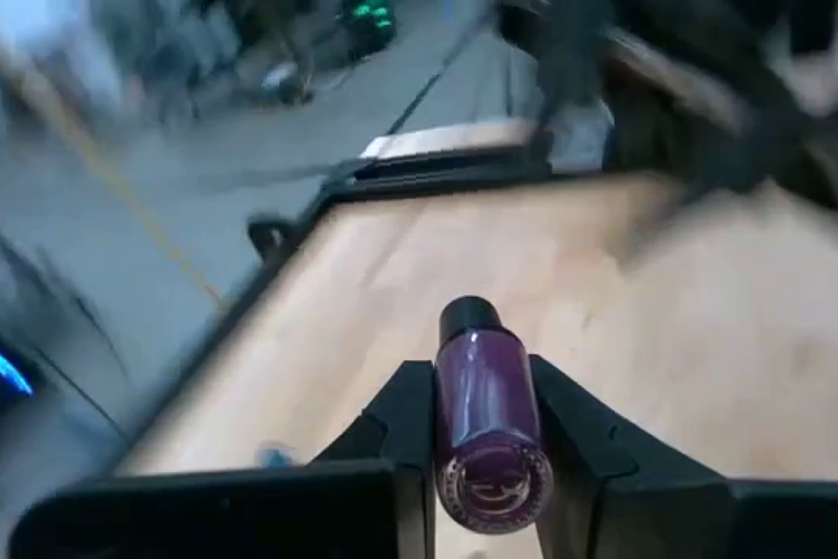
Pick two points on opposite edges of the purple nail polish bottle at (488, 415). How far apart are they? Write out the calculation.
True size ≈ 1.5 cm
Edge pixels: (439, 416), (539, 415)
Size in pixels = √((539 - 439)² + (416 - 415)²) = 100 px
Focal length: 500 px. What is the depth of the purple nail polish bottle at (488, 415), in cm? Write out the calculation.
Distance = focal length · true size / size in pixels = 500 · 1.5 / 100 = 7.5 cm
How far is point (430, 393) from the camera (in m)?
0.084
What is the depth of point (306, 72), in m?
4.493
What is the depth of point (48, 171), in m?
3.812
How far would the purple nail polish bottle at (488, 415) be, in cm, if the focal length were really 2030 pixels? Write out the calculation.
Distance = focal length · true size / size in pixels = 2030 · 1.5 / 100 = 30.4 cm
